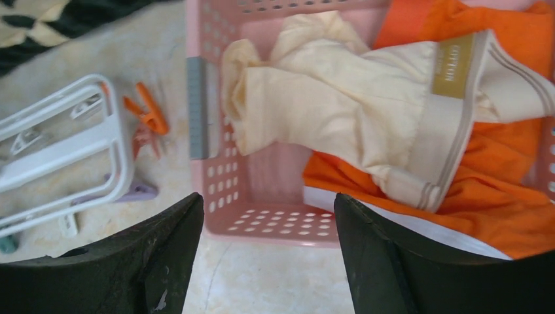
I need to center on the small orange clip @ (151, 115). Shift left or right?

My answer: left.

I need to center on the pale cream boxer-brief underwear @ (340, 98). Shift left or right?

My answer: right.

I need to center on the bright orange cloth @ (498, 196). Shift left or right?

My answer: right.

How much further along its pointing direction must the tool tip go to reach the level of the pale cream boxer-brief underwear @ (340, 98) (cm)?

Around 10.9 centimeters forward.

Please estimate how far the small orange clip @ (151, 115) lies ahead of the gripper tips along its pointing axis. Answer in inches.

6.0 inches forward.

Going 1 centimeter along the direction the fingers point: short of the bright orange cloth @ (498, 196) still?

yep

